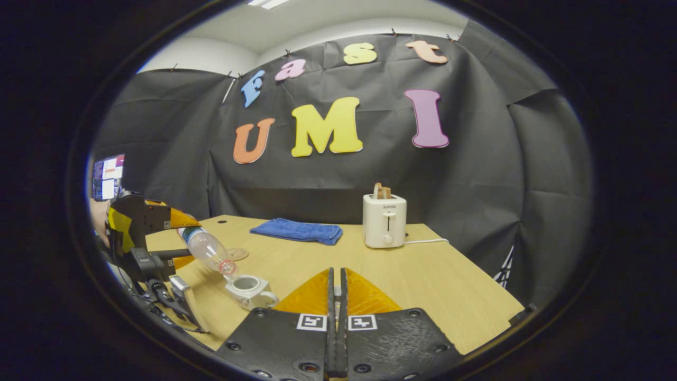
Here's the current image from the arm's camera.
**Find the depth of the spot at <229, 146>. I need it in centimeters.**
Depth: 94.1 centimeters.

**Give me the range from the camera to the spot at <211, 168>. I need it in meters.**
Estimated at 0.969 meters.

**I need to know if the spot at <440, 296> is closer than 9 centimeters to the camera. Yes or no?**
No

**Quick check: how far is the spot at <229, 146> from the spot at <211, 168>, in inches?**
Estimated: 9.7 inches.

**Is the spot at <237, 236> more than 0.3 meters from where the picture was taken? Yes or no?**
Yes

